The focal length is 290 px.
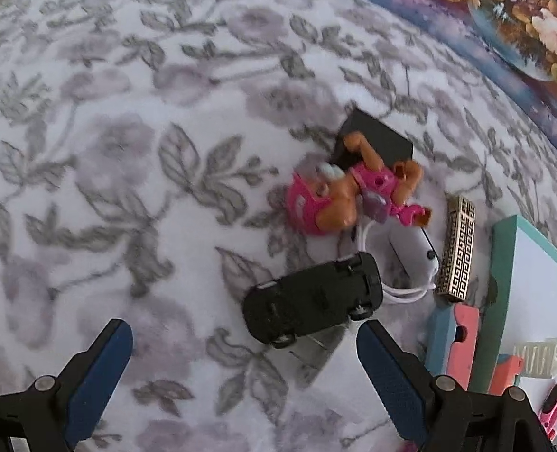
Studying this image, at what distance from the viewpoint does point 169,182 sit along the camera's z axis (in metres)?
0.17

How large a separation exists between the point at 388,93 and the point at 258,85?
4.69 inches

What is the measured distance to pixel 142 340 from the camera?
14.2cm

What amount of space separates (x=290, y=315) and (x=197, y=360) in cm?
5.9

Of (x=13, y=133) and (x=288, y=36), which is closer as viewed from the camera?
(x=13, y=133)

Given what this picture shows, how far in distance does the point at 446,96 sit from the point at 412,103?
6.6 centimetres

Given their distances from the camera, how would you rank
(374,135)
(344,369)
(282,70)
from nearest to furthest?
(344,369), (374,135), (282,70)

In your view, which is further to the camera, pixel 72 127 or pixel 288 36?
pixel 288 36

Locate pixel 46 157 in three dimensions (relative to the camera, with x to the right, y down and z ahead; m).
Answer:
(-0.169, -0.055, 0.161)

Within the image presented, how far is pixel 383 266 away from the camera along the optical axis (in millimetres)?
183

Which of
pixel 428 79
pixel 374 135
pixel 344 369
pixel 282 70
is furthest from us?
pixel 428 79

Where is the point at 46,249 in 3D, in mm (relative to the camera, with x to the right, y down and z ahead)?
(-148, 14, 144)

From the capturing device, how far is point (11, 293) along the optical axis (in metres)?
0.13

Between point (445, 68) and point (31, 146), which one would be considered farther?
point (445, 68)

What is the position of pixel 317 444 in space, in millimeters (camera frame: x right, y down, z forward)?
(29, 133, 142)

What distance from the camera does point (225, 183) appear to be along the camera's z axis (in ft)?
0.59

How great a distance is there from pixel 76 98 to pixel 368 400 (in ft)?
1.02

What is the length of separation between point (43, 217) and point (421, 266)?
247mm

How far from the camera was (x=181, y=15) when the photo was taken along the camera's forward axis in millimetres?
227

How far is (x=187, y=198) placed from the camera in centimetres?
17.2

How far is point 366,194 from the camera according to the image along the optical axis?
15.0 cm

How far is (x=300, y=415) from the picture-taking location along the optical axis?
0.480 feet

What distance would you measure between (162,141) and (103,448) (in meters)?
0.21
